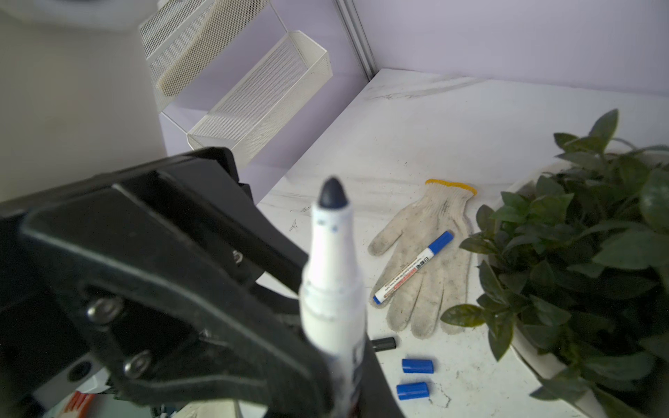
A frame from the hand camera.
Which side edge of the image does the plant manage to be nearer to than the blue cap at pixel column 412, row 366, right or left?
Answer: right
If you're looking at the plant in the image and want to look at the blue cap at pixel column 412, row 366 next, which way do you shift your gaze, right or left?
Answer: left
